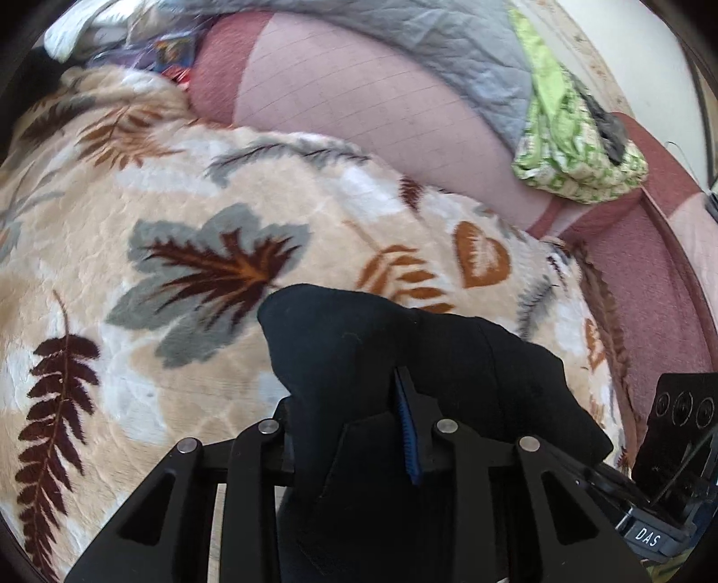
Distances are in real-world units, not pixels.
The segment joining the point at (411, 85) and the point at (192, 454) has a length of 434 mm.
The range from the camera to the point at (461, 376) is 113 mm.
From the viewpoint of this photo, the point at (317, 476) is 75 mm away.
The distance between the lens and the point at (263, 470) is 61 mm.
